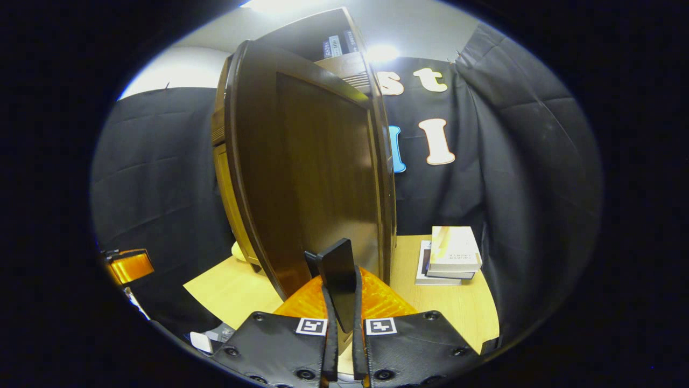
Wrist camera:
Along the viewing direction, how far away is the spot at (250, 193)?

9 cm.

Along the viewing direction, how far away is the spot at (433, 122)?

85 cm.

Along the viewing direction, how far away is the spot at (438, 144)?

87 cm.

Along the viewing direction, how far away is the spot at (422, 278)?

50 cm.

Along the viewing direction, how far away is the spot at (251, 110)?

8 cm.

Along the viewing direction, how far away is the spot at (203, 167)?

87 cm.

